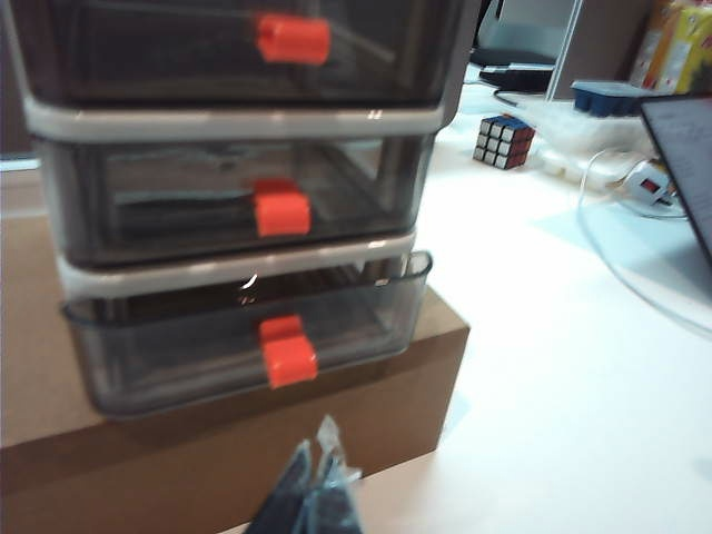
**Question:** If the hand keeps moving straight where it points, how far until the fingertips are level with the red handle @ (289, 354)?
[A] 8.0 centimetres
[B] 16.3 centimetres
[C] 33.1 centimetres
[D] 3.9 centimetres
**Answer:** [A]

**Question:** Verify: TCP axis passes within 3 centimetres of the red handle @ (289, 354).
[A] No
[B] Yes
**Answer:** [A]

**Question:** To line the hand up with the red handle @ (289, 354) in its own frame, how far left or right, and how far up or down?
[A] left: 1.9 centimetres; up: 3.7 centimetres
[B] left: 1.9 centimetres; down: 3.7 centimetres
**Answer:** [B]

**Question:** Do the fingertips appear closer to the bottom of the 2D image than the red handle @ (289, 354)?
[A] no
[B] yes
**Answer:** [B]

